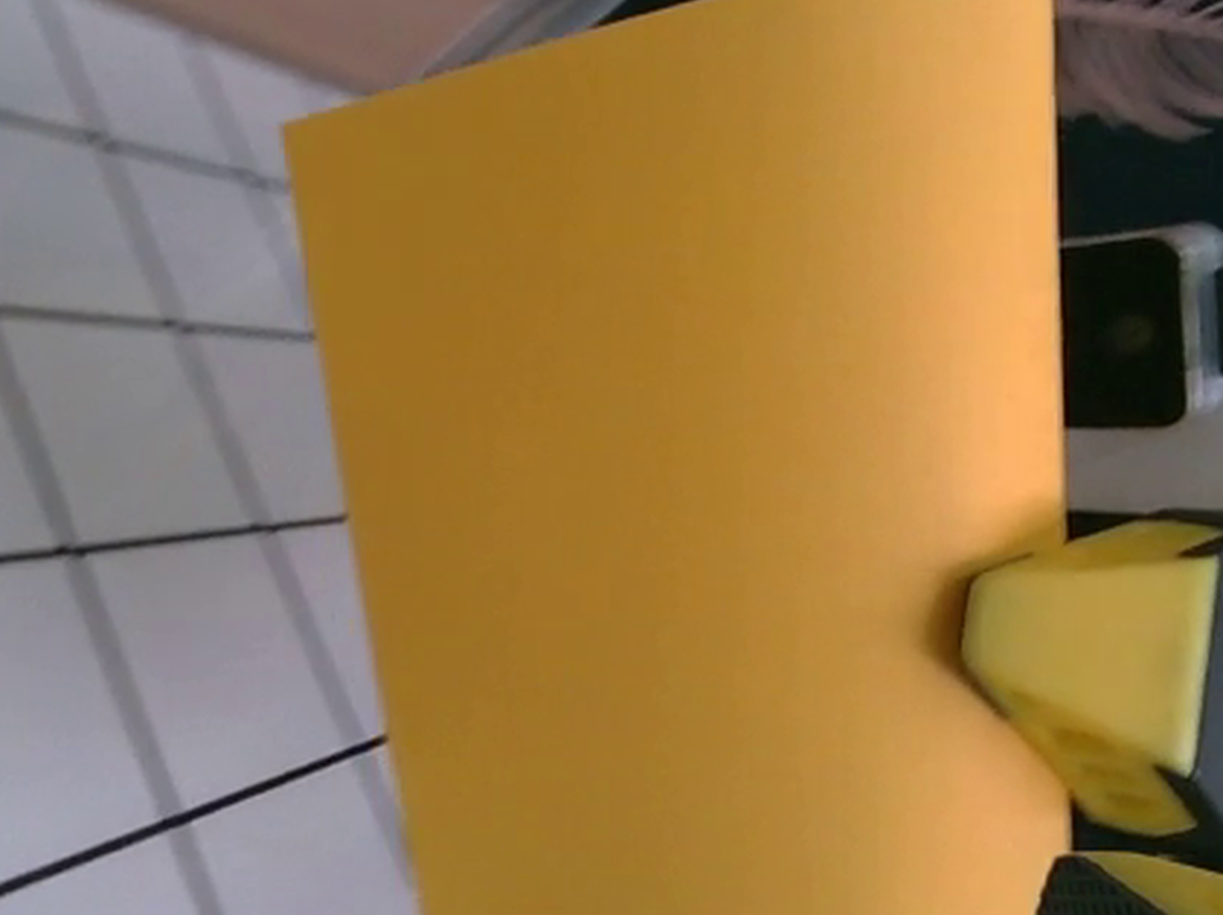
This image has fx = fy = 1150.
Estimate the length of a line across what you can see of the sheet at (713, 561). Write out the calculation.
Actual span ≈ 12.0 cm
Edges: (367, 618), (1061, 504)
Span in pixels = √((1061 − 367)² + (618 − 504)²) = 703 px
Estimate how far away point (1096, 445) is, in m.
0.252
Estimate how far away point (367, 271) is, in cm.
18.4
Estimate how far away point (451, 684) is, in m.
0.187
